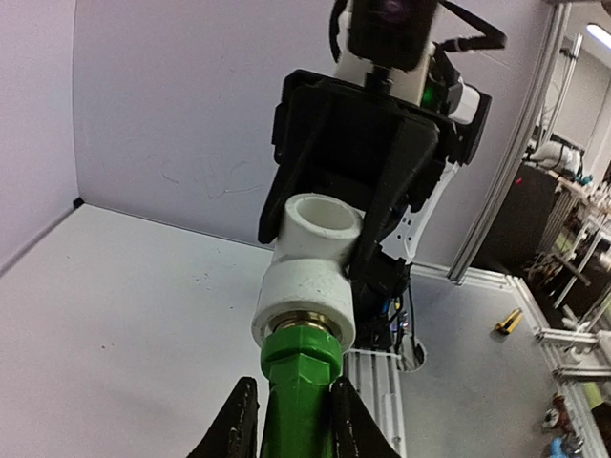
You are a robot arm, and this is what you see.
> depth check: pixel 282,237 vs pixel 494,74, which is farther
Probably pixel 494,74.
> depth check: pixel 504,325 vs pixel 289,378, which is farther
Probably pixel 504,325.
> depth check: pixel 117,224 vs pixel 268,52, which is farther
Probably pixel 117,224.
